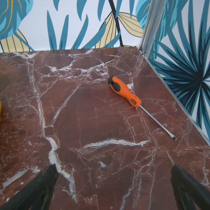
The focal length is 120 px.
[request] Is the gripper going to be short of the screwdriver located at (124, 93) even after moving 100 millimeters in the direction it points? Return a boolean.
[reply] true
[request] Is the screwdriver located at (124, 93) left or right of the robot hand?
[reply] For the screwdriver located at (124, 93), it's right.
